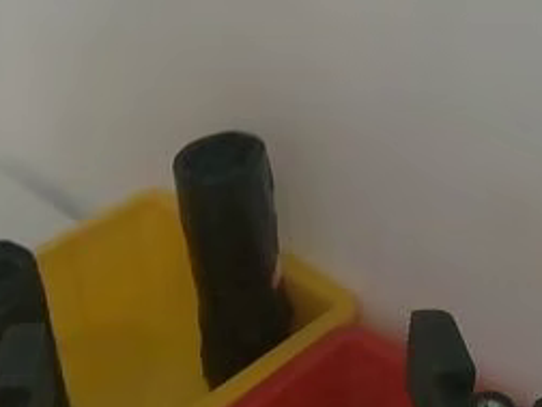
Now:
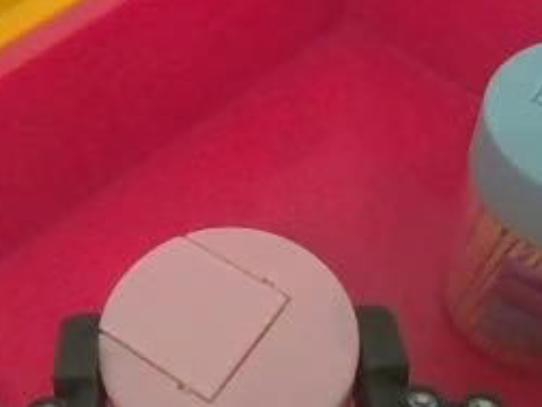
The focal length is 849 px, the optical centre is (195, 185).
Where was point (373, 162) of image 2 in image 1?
out of view
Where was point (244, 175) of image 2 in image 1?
out of view
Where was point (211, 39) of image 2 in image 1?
out of view
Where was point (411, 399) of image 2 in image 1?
on the gripper
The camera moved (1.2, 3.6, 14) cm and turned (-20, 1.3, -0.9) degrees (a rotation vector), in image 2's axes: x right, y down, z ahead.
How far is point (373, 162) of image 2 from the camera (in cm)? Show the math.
Same point in image 1: out of view, so can't triangulate
Depth by eye: about 28.6 cm
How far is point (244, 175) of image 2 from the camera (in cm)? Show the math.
Same point in image 1: out of view, so can't triangulate
Depth by eye: about 28.7 cm
